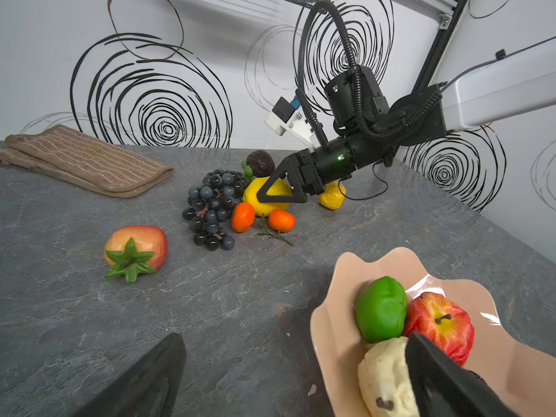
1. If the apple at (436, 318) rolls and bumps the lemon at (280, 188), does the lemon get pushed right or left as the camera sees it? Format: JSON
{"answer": "left"}
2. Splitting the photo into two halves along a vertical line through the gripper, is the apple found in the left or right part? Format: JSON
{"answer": "right"}
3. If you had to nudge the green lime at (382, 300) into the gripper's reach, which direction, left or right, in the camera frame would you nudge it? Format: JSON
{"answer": "left"}
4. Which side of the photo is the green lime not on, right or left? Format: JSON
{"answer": "left"}
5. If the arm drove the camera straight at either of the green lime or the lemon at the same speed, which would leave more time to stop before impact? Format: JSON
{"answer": "the lemon"}
